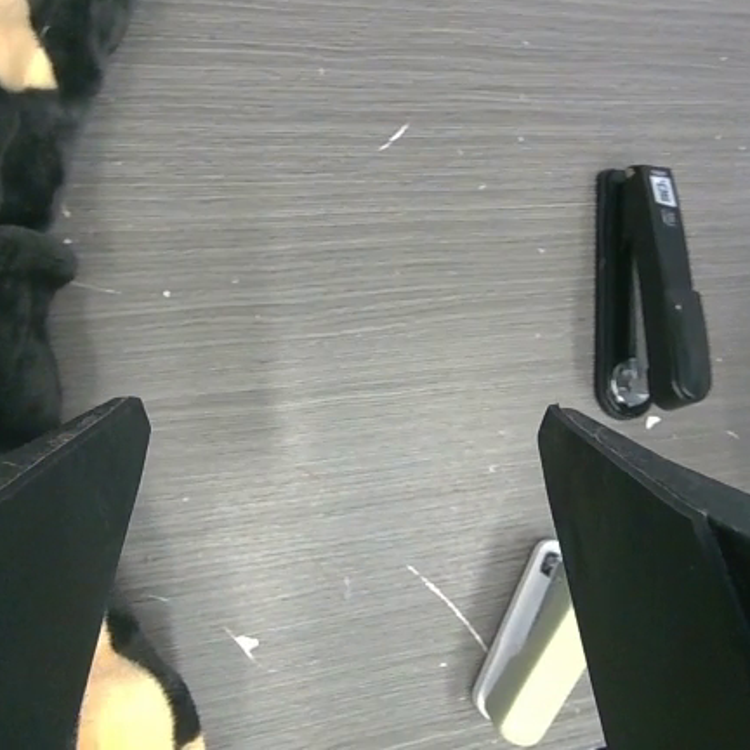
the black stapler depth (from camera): 38.8cm.
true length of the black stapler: 13.8cm.
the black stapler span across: 5.9cm.
